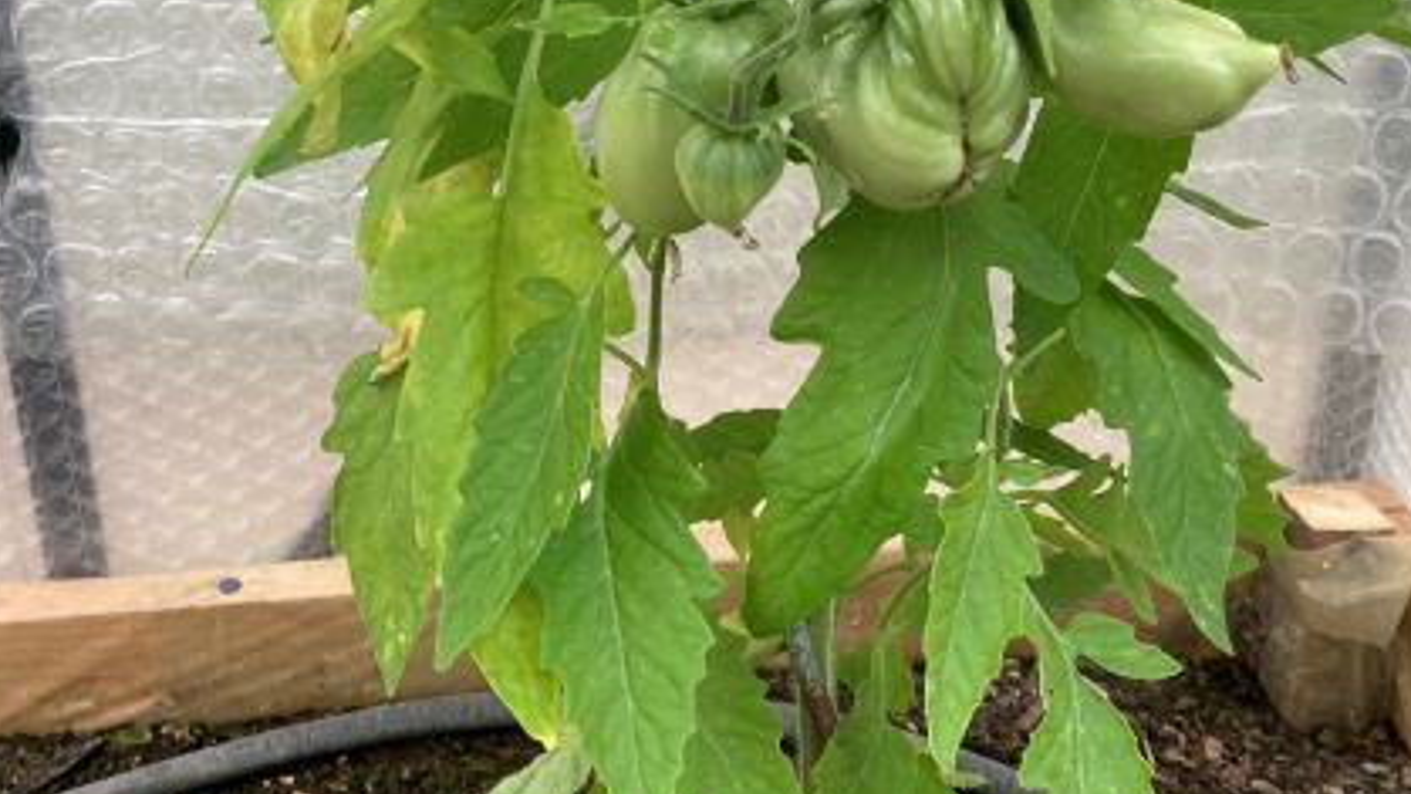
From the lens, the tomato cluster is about 72.5 centimetres away.
